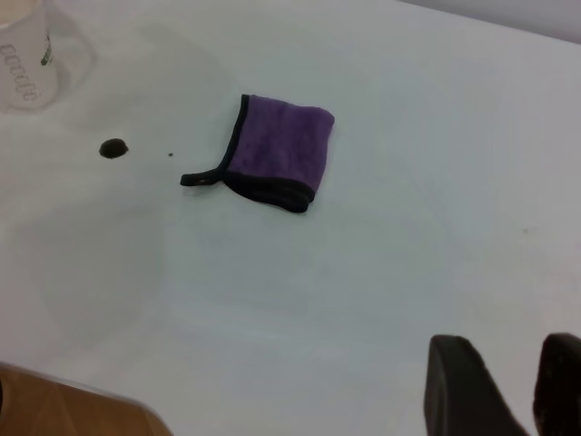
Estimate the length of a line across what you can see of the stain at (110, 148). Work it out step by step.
Actual size ≈ 2.8 cm
Endpoints: (99, 152), (126, 144)
Apparent size = √((126 - 99)² + (152 - 144)²) = 28 px
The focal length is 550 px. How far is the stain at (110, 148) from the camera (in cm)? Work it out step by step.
Distance from the camera = focal length · actual size / apparent size = 550 · 2.8 / 28 = 55.0 cm
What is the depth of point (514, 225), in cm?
56.3
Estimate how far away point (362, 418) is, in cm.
45.0
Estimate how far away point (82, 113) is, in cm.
59.7
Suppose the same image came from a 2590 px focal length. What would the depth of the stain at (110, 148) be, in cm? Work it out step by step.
Distance from the camera = focal length · actual size / apparent size = 2590 · 2.8 / 28 = 259.0 cm
